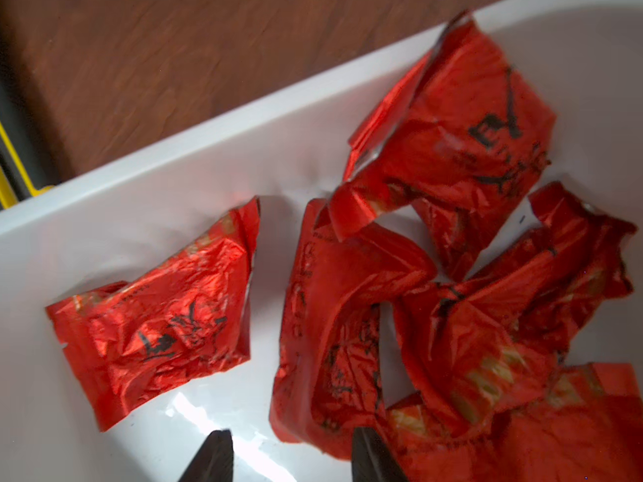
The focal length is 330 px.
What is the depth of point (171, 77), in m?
0.15
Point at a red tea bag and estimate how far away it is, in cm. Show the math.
Pixel: (486, 332)
Endpoints: (416, 388), (628, 223)
Size in pixels = √((628 − 416)² + (388 − 223)²) = 269 px
Actual size ≈ 10.0 cm
Depth = focal length × actual size / size in pixels = 330 × 10.0 / 269 = 12.3 cm
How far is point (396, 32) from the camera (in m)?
0.14
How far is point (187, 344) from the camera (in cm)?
12.9
